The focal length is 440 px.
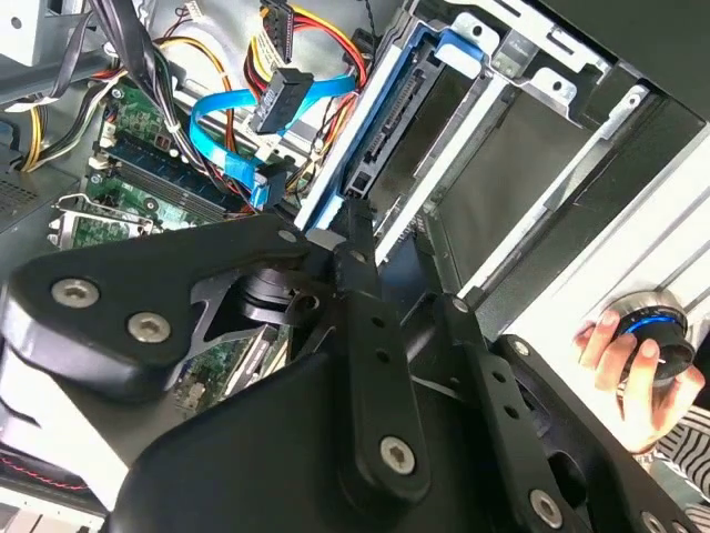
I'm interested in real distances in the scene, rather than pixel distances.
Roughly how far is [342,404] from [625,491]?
0.181 feet

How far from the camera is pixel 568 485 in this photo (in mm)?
92

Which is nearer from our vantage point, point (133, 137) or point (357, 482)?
point (357, 482)

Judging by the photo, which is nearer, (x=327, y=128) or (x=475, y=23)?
(x=475, y=23)

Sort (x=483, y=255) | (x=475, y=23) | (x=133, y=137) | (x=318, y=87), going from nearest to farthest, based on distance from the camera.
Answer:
1. (x=475, y=23)
2. (x=318, y=87)
3. (x=483, y=255)
4. (x=133, y=137)

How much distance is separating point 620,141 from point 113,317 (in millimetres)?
166

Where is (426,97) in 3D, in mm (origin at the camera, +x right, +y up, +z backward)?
(28, 64, -167)

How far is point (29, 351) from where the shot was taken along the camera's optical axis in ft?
0.203

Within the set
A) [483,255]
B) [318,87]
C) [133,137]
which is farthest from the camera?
[133,137]

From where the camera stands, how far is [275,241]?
10.6 cm

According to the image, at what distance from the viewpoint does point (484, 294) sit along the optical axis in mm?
193

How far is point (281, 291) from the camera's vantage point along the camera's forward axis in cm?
10.5

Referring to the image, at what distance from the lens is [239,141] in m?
0.284

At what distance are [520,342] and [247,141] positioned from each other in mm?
220

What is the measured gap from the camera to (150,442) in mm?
62

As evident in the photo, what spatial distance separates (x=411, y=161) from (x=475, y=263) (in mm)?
91

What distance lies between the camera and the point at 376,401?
0.229 ft

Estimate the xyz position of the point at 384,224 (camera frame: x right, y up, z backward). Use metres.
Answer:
(0.014, 0.018, -0.197)

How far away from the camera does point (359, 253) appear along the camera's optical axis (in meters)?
0.122

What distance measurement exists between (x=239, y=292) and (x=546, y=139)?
0.188m

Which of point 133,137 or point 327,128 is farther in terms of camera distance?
point 133,137

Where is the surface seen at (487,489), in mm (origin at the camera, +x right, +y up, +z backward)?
(22, -36, -71)

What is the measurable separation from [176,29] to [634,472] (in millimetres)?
329
